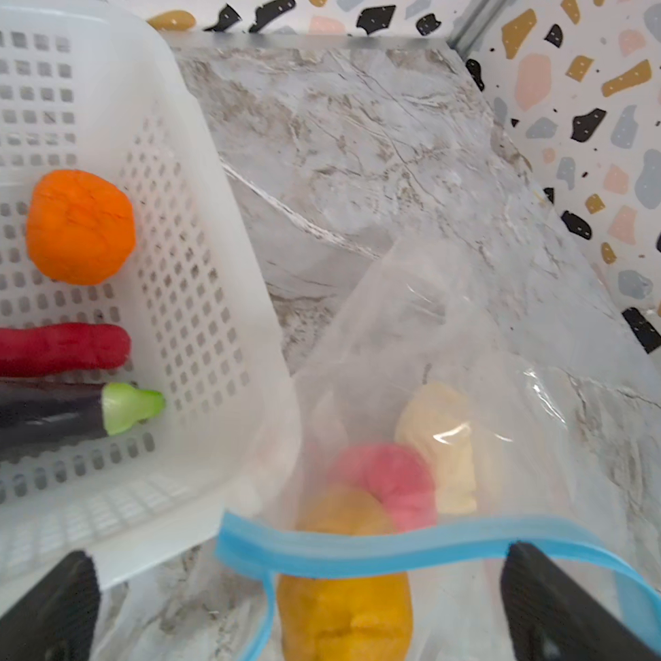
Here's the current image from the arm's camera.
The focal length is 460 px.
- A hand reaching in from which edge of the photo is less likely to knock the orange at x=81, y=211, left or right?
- right
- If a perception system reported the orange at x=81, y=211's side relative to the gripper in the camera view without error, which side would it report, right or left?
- left
